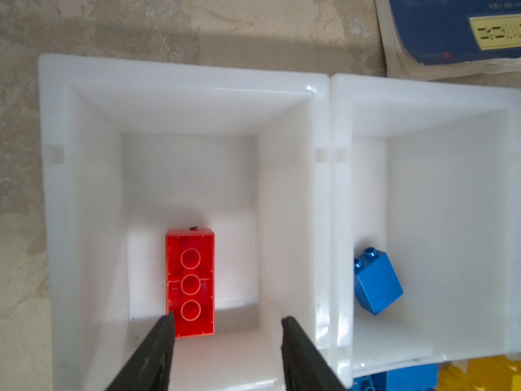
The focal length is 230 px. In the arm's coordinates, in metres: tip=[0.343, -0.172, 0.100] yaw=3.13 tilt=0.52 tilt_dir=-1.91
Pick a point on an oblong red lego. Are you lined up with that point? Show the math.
Oblong red lego: pixel (189, 284)
Spot straight below the gripper: (210, 283)
Error right in the image ≈ -0.014 m
Error up in the image ≈ 0.000 m
Image right, in the arm's axes = (cos(yaw), sin(yaw)) = (cos(3.13), sin(3.13)) = (-1.000, 0.012)
Image up, in the arm's axes = (-sin(yaw), cos(yaw)) = (-0.012, -1.000)
Move = error right * image right + error up * image up = -0.014 * (-1.000, 0.012) + 0.000 * (-0.012, -1.000) = (0.014, 0.000) m
New position = tip + move = (0.343, -0.172) + (0.014, 0.000) = (0.357, -0.172) m
Length of the move = sqrt(0.014^2 + 0.000^2) = 0.014 m
Lined up (within 0.02 m)? 0.014 < 0.02, so yes
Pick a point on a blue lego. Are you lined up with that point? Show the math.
Blue lego: pixel (376, 284)
Spot straight below the gripper: (210, 283)
Error right in the image ≈ 0.135 m
Error up in the image ≈ -0.011 m
Image right, in the arm's axes = (cos(yaw), sin(yaw)) = (cos(3.13), sin(3.13)) = (-1.000, 0.012)
Image up, in the arm's axes = (-sin(yaw), cos(yaw)) = (-0.012, -1.000)
Move = error right * image right + error up * image up = 0.135 * (-1.000, 0.012) + (-0.011) * (-0.012, -1.000) = (-0.135, 0.013) m
New position = tip + move = (0.343, -0.172) + (-0.135, 0.013) = (0.208, -0.159) m
Length of the move = sqrt((-0.135)^2 + 0.013^2) = 0.136 m
Lined up (within 0.02 m)? 0.136 >= 0.02, so no
